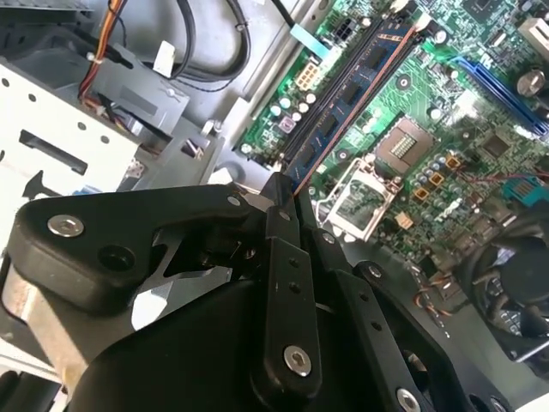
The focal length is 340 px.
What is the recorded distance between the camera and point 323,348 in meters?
0.08

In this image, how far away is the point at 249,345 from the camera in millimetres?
70

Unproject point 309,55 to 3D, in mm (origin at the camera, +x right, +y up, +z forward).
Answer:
(27, 114, 257)

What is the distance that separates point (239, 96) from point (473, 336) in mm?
280

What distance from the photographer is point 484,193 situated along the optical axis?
31.8 centimetres

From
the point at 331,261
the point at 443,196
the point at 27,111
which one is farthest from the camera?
the point at 443,196

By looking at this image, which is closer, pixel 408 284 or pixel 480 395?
pixel 480 395

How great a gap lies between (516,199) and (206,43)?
298 millimetres

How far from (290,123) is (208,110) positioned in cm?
7.3

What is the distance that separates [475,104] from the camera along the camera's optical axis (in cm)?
27.7

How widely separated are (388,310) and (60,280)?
8.6 cm

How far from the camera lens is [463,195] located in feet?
1.04

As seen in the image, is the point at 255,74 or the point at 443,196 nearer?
the point at 255,74

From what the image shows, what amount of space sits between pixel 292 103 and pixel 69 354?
247 millimetres

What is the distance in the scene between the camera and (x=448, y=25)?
24.9 centimetres

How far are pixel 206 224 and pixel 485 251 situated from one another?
27.3 centimetres

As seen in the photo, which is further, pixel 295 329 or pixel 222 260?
pixel 222 260

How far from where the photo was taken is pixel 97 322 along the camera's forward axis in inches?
2.57

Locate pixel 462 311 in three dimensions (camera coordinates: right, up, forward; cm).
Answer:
(16.8, -9.4, 29.8)

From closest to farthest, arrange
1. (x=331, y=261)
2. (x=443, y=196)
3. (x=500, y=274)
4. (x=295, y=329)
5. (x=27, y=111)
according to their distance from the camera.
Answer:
(x=295, y=329), (x=331, y=261), (x=27, y=111), (x=500, y=274), (x=443, y=196)

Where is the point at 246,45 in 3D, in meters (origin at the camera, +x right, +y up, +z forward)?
(-0.021, 0.124, 0.263)

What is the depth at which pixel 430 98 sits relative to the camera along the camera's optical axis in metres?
0.28

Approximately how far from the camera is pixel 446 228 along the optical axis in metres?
0.34
